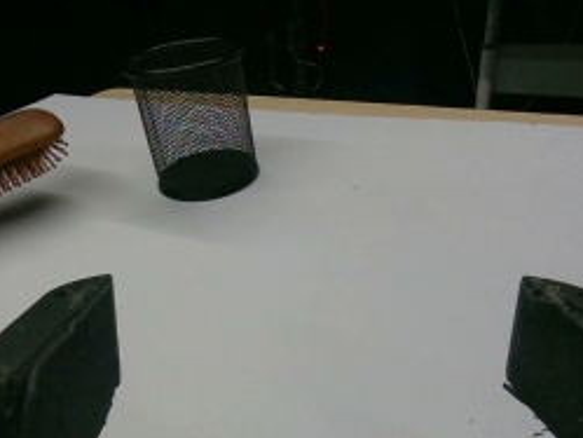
Operator: Because of the cup, which side of the frame is the risky lane, left or right? Return JSON.
Robot: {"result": "left"}
Operator: Would the NumPy slice img[:, :img.shape[1] // 2] include the cup? Return JSON.
Robot: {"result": "yes"}
